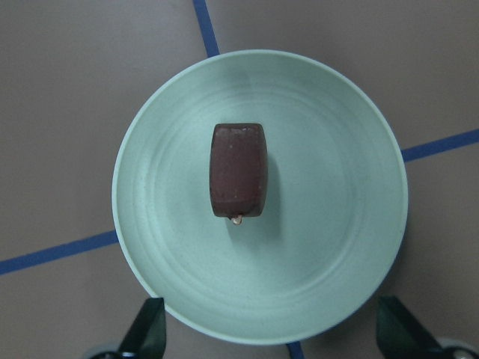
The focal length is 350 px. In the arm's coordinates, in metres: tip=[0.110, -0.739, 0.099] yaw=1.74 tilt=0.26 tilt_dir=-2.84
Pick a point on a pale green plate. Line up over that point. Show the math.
Pale green plate: pixel (277, 278)
Going straight down, the gripper lands at: (263, 280)
Gap right in the picture ≈ 0.009 m
Gap up in the picture ≈ 0.001 m
Picture right, in the arm's axes = (cos(yaw), sin(yaw)) = (cos(1.74), sin(1.74)) = (-0.168, 0.986)
Picture up, in the arm's axes = (-sin(yaw), cos(yaw)) = (-0.986, -0.168)
Move = gap right · picture right + gap up · picture up = 0.009 · (-0.168, 0.986) + 0.001 · (-0.986, -0.168) = (-0.002, 0.009) m
Target = tip + move = (0.110, -0.739) + (-0.002, 0.009) = (0.108, -0.730) m
Length of the move = √((-0.002)² + 0.009²) = 0.009 m
Lined up already (within 0.02 m)? 0.009 < 0.02, so yes
